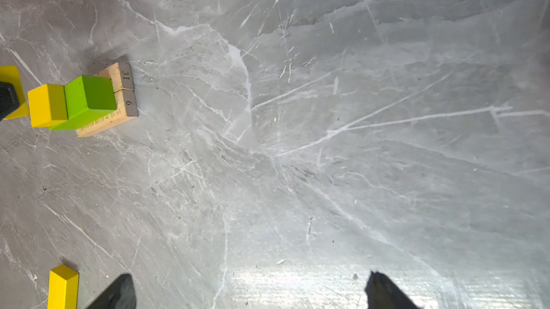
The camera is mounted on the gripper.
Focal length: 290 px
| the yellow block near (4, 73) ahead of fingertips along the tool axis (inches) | 5 |
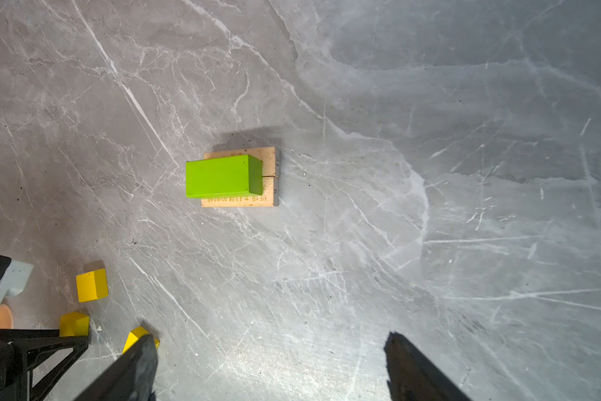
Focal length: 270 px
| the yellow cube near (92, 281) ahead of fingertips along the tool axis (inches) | 7 |
